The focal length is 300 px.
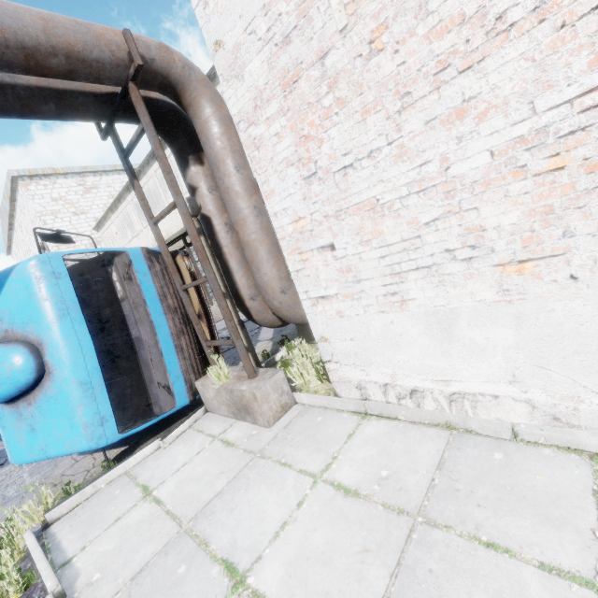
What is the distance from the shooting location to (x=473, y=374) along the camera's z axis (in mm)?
2824

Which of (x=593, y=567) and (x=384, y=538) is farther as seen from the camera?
(x=384, y=538)

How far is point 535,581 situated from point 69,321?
17.4 feet

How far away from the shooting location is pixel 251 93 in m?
3.26

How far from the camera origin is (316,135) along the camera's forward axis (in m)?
2.96

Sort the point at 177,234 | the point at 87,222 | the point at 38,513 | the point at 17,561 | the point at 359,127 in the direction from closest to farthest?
the point at 359,127, the point at 17,561, the point at 38,513, the point at 177,234, the point at 87,222

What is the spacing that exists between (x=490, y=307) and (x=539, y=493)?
137 centimetres

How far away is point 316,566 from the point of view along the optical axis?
2.17 m

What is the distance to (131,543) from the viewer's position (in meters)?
3.01

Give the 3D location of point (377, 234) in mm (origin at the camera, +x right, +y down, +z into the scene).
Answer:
(772, -626, 2924)

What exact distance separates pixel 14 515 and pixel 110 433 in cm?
122

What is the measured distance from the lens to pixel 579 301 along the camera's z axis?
2.14 m

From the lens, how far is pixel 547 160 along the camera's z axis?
6.50ft

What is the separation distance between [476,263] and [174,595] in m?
3.58

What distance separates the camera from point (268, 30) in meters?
2.87

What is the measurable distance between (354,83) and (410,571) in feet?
12.0

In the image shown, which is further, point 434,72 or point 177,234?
point 177,234

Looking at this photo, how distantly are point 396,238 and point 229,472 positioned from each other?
3214 millimetres

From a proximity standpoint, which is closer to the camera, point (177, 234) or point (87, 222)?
point (177, 234)

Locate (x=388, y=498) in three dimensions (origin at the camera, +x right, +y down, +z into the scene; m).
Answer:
(0.74, 1.66, 2.49)

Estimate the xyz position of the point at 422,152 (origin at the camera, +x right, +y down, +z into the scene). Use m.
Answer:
(1.00, -1.18, 2.42)

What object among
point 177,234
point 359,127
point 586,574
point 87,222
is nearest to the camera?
point 586,574

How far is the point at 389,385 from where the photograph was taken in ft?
11.5
